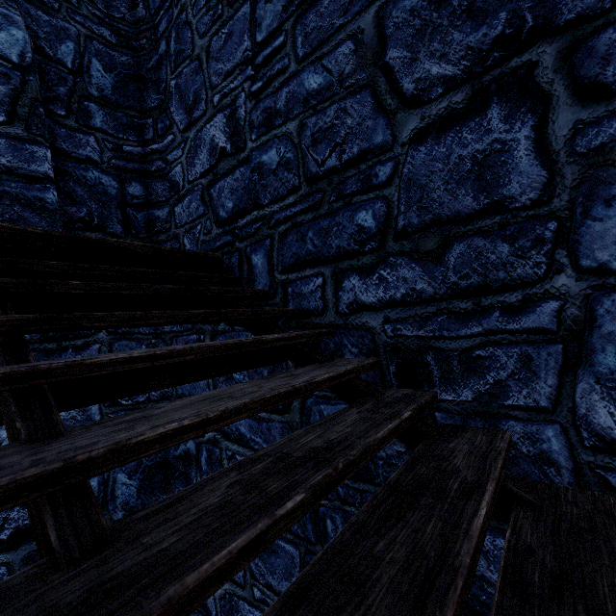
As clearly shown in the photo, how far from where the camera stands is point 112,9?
4129 mm

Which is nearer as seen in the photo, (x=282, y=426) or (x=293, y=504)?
(x=293, y=504)

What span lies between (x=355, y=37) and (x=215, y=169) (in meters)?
1.82

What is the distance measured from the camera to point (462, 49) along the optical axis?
183cm

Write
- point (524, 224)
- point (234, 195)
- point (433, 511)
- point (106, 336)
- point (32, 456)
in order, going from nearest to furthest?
point (32, 456)
point (433, 511)
point (524, 224)
point (234, 195)
point (106, 336)

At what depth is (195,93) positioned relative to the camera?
11.7ft

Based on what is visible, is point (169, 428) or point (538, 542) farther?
point (538, 542)

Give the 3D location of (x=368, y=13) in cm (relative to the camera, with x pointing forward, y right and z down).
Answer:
(221, 43, -211)

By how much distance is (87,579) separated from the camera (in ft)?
1.93

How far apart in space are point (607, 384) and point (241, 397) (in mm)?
1709

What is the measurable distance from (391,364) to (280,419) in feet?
4.06

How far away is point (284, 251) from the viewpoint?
2754mm

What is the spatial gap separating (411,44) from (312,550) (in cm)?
388

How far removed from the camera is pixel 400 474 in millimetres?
1222

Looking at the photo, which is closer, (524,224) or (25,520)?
(524,224)

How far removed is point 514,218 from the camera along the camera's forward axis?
1687mm

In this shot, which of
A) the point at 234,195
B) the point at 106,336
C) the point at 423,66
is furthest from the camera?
the point at 106,336

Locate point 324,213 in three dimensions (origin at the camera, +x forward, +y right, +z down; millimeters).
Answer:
(2473, 135, -761)

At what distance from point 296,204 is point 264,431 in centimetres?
213

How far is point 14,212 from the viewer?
2965 millimetres

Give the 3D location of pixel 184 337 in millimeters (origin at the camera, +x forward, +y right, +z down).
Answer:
(3828, -1537, 365)

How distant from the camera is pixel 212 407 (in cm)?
107

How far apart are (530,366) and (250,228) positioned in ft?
8.15
